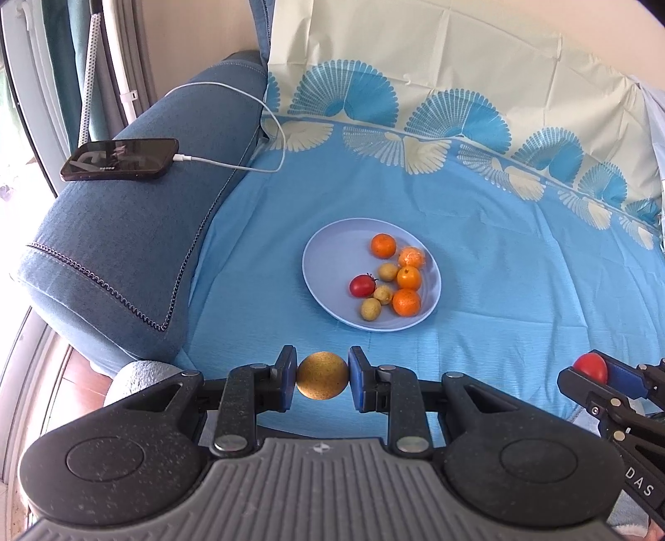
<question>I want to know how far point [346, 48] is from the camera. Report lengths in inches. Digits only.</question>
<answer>22.2</answer>
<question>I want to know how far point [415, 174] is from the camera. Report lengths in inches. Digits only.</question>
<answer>24.0</answer>
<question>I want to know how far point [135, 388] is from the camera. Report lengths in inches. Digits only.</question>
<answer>10.1</answer>
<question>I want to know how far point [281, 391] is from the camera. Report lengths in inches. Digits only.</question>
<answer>4.0</answer>
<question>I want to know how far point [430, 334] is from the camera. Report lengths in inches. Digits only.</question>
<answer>15.4</answer>
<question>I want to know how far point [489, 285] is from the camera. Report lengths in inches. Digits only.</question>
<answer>17.8</answer>
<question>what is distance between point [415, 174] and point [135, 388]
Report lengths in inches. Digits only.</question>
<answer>24.3</answer>
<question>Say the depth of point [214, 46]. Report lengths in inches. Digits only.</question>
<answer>28.2</answer>
